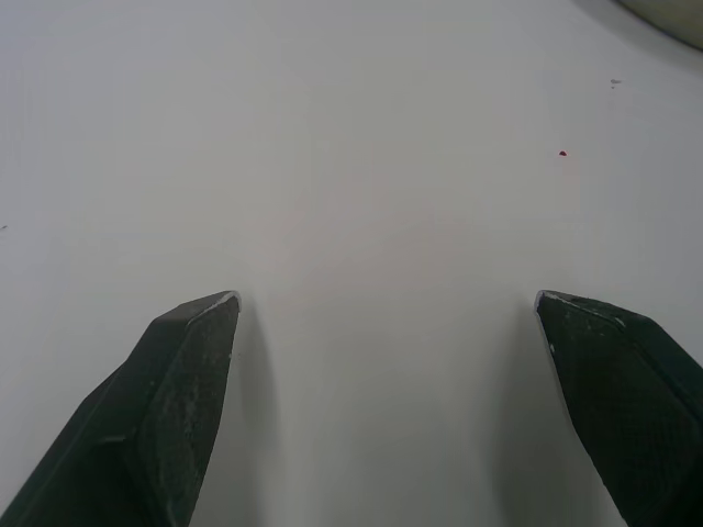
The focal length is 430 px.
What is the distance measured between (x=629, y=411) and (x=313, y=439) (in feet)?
0.200

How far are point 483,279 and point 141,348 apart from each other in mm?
79

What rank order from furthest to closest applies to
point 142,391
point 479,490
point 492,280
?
point 492,280 → point 479,490 → point 142,391

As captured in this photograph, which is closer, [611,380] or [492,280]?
[611,380]

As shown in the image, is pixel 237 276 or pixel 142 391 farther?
pixel 237 276

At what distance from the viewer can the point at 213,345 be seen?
8.2cm

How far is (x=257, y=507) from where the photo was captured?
0.290ft

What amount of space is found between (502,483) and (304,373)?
4.8cm

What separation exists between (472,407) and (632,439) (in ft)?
0.108

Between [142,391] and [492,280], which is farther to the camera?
[492,280]

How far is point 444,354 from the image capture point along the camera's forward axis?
0.101 metres

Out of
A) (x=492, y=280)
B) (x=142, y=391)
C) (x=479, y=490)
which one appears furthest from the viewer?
(x=492, y=280)

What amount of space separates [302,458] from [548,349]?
0.062 m

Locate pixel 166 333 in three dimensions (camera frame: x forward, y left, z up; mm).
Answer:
(71, 31, -11)

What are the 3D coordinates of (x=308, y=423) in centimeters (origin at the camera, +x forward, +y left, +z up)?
(9.6, 1.0, -3.5)

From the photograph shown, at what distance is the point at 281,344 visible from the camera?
103 millimetres

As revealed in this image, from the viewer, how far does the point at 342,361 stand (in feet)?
0.331

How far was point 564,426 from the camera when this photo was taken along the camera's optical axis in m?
0.094

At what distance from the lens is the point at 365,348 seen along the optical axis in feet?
0.335

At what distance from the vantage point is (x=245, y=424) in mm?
95

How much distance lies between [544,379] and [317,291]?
5.7 centimetres

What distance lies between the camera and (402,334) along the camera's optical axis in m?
0.104

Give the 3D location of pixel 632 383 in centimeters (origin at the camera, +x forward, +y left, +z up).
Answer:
(6.9, -4.5, -1.9)
